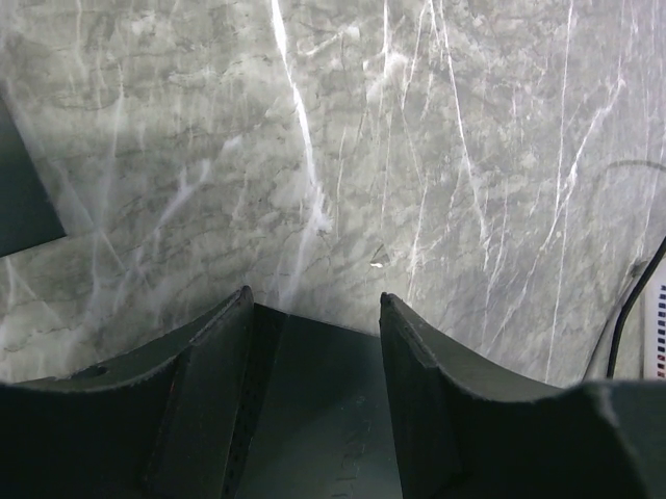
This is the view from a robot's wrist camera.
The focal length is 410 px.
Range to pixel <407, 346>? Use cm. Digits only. 9.7
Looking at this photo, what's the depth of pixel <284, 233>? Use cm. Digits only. 16.3
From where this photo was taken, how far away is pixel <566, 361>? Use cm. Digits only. 34.8
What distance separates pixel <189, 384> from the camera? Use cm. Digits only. 8.7
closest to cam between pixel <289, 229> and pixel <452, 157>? pixel <289, 229>
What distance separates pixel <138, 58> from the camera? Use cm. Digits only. 12.6
